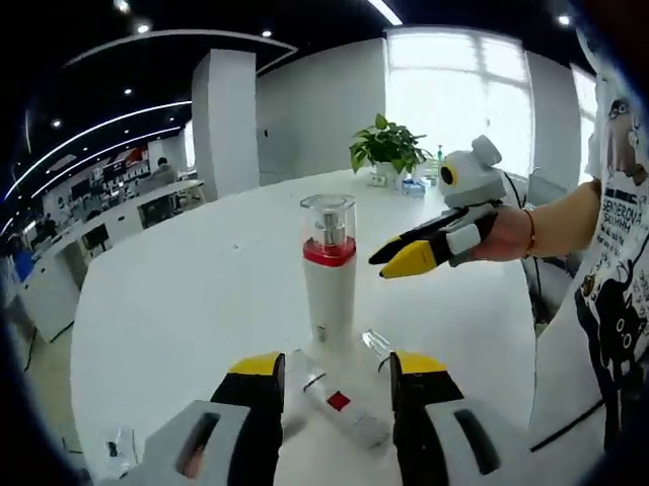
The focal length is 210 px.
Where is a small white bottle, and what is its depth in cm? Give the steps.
Location: (330, 228)
Edge pixels: (304, 273), (355, 271)
Size in the image = √((355 - 304)² + (273 - 271)²) = 51 px
Actual size ≈ 4.3 cm
Depth = focal length × actual size / size in the image = 210 × 4.3 / 51 = 17.7 cm
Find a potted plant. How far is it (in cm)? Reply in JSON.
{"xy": [386, 144], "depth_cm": 89.6}
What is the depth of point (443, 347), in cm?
22.0
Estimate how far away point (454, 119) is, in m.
1.60
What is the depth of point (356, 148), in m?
1.00
